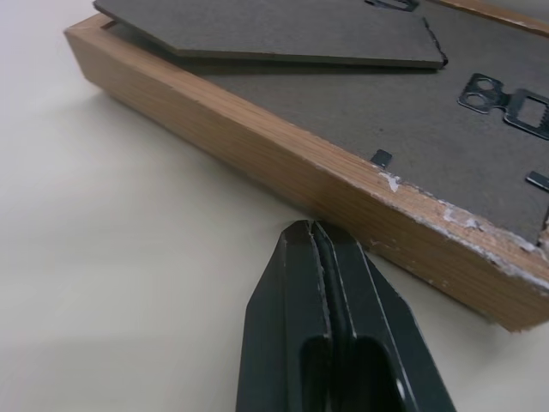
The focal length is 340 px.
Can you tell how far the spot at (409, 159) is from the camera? about 9.5 centimetres
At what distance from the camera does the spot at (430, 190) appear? about 8.9 centimetres
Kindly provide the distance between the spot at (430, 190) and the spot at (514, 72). about 7.7 centimetres
